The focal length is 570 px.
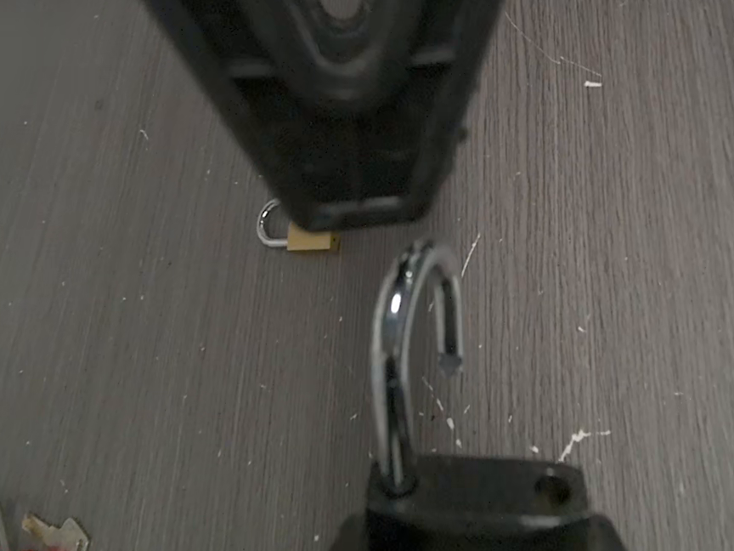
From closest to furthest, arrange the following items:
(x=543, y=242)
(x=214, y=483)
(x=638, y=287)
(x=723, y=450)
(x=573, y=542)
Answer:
1. (x=573, y=542)
2. (x=723, y=450)
3. (x=638, y=287)
4. (x=543, y=242)
5. (x=214, y=483)

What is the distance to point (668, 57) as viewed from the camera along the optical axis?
0.788 ft

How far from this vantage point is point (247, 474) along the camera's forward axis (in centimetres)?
30.0

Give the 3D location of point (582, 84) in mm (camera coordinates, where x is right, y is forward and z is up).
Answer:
(107, 259, 88)

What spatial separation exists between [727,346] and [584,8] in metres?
0.171

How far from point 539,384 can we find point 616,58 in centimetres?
15.0

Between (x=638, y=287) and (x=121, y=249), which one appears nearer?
(x=638, y=287)

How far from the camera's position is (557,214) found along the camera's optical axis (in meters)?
0.250

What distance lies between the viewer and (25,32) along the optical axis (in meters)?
0.536

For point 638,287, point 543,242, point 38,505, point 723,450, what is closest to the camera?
point 723,450

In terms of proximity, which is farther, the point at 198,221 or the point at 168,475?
the point at 198,221

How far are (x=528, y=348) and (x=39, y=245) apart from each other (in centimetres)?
35.1

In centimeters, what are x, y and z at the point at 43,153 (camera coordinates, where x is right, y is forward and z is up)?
(-23.1, 46.8, 8.7)

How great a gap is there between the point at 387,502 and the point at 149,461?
27.7 cm

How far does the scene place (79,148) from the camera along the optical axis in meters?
0.448

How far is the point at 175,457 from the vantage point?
326 millimetres

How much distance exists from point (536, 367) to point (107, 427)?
245 millimetres

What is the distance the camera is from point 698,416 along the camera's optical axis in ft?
0.663

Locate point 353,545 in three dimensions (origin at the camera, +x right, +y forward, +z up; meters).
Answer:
(-0.001, 0.089, -0.037)

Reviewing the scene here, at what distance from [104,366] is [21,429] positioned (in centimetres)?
6.5

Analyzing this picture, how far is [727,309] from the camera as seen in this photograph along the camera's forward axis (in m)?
0.205

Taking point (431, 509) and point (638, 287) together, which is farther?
point (638, 287)

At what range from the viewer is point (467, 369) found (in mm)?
254
